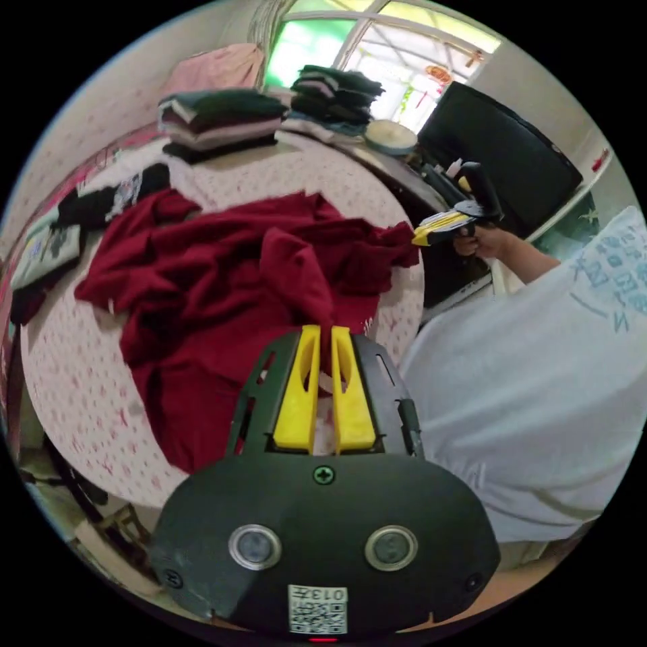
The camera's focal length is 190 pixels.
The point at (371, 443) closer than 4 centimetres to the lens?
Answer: no
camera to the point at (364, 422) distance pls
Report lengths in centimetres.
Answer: 6.7
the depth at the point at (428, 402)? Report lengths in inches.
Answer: 8.5
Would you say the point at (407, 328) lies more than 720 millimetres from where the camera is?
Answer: no
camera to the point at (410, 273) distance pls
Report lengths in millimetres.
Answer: 420
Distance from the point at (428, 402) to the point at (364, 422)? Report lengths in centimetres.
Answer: 19.8
